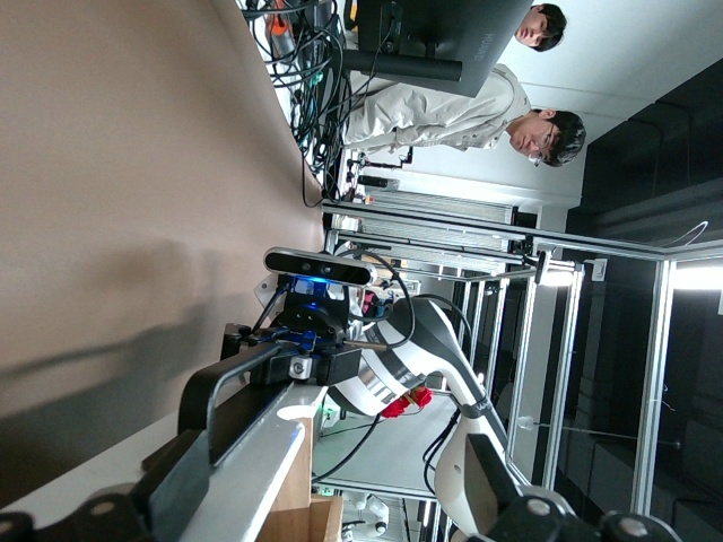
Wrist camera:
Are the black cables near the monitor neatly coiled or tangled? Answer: The black cables are tangled.
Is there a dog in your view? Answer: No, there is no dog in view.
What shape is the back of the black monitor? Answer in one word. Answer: Rectangular
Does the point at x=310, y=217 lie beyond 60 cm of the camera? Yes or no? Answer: Yes.
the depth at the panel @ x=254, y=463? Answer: 18.7 cm.
